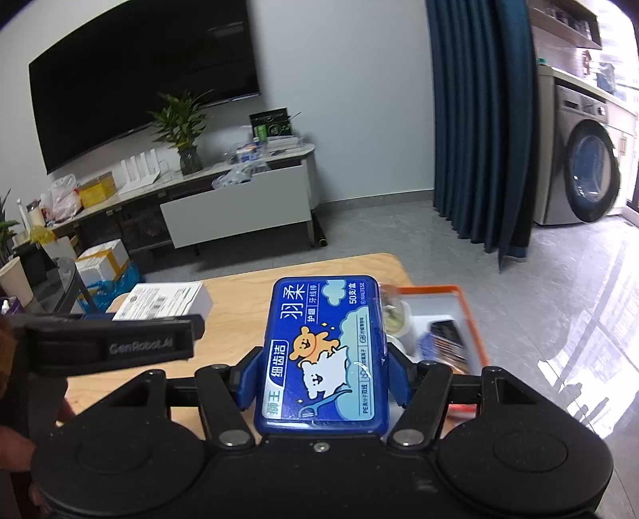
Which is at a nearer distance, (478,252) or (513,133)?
(513,133)

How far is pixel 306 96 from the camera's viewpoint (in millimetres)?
1307

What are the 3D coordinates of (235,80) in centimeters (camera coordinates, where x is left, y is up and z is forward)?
(41.0, 95.4, 114.7)

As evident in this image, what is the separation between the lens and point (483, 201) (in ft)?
3.704

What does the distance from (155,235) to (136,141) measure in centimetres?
55.0

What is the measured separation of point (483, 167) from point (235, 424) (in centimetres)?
131.0

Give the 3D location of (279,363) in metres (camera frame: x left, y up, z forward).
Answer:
(0.017, -0.033, 0.115)

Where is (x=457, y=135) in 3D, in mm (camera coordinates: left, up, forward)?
(-645, 682, 1183)

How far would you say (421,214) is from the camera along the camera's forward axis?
5.229 feet

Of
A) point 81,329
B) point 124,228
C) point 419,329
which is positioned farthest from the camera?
point 124,228

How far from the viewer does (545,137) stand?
108.5cm

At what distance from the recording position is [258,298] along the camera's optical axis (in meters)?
0.476

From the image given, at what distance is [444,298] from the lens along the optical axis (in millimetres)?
367

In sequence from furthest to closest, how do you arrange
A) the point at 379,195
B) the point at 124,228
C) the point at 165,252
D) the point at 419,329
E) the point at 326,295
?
the point at 379,195, the point at 165,252, the point at 124,228, the point at 419,329, the point at 326,295

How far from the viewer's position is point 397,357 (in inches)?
4.45

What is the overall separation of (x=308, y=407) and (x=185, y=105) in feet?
4.546

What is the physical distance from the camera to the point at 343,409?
100 mm

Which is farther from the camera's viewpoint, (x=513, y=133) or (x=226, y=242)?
(x=226, y=242)

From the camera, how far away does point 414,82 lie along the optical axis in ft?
4.217

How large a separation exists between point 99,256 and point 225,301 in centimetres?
100.5

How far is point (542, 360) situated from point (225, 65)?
1.740 m

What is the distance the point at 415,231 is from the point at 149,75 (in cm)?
157.5

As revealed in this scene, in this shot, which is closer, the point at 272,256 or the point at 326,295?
the point at 326,295
